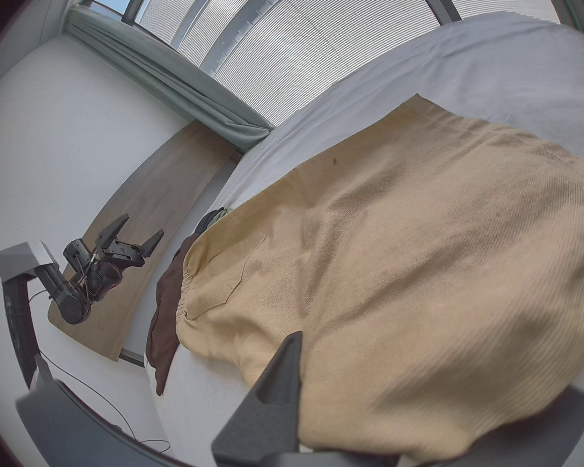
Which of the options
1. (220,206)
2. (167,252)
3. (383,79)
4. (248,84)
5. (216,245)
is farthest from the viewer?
(248,84)

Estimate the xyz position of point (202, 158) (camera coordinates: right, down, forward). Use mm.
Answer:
(-601, -500, 1098)

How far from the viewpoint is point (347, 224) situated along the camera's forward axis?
0.161 metres

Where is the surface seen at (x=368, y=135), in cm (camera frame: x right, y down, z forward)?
(9.5, -12.5, 20.1)

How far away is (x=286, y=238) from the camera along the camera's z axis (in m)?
0.222

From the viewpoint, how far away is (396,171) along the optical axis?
0.511 feet

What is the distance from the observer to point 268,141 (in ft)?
2.993

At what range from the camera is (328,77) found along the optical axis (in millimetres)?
861

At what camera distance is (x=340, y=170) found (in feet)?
0.707

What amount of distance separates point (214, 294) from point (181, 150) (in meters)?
1.167

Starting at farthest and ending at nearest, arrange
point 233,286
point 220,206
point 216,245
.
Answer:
point 220,206 > point 216,245 > point 233,286

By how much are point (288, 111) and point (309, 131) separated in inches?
32.74

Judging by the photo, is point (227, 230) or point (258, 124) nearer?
point (227, 230)

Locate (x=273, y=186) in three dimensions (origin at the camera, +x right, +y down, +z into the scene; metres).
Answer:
(-0.028, -0.069, 0.265)

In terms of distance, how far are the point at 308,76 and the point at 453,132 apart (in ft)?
3.707

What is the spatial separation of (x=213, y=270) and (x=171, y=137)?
1.194 metres

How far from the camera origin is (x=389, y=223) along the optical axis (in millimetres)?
127

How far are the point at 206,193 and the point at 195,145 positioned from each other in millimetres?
374

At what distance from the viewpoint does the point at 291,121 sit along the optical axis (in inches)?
33.99

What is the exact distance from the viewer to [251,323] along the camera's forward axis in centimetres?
15.5

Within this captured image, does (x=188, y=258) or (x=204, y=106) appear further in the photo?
(x=204, y=106)

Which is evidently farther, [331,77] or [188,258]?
[331,77]

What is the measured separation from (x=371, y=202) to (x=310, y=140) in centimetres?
31.0
